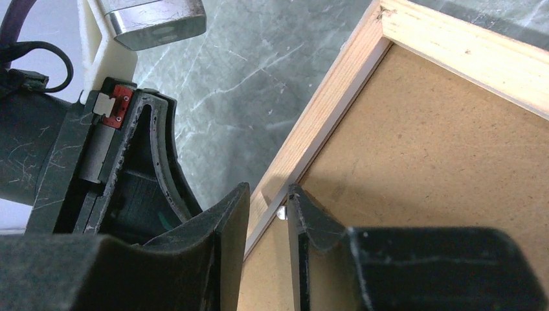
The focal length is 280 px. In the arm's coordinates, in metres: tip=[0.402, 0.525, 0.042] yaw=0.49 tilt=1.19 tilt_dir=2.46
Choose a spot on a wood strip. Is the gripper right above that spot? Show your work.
Wood strip: pixel (502, 64)
Going straight down, the gripper lands at: (273, 189)
Gap right in the picture ≈ 0.102 m
Gap up in the picture ≈ 0.038 m
Picture right, in the arm's axes = (cos(yaw), sin(yaw)) = (cos(0.49), sin(0.49)) = (0.882, 0.471)
Picture up, in the arm's axes = (-sin(yaw), cos(yaw)) = (-0.471, 0.882)
Move = gap right × picture right + gap up × picture up = 0.102 × (0.882, 0.471) + 0.038 × (-0.471, 0.882) = (0.072, 0.082) m
Target = tip + move = (0.402, 0.525) + (0.072, 0.082) = (0.474, 0.607) m
Distance to move = √(0.072² + 0.082²) = 0.109 m
Lined up (within 0.02 m)? 0.109 ≥ 0.02, so no
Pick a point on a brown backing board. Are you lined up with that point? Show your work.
Brown backing board: pixel (433, 157)
Going straight down, the gripper lands at: (273, 189)
Gap right in the picture ≈ 0.077 m
Gap up in the picture ≈ 0.011 m
Picture right, in the arm's axes = (cos(yaw), sin(yaw)) = (cos(0.49), sin(0.49)) = (0.882, 0.471)
Picture up, in the arm's axes = (-sin(yaw), cos(yaw)) = (-0.471, 0.882)
Move = gap right × picture right + gap up × picture up = 0.077 × (0.882, 0.471) + 0.011 × (-0.471, 0.882) = (0.063, 0.046) m
Target = tip + move = (0.402, 0.525) + (0.063, 0.046) = (0.465, 0.571) m
Distance to move = √(0.063² + 0.046²) = 0.078 m
Lined up (within 0.02 m)? 0.078 ≥ 0.02, so no
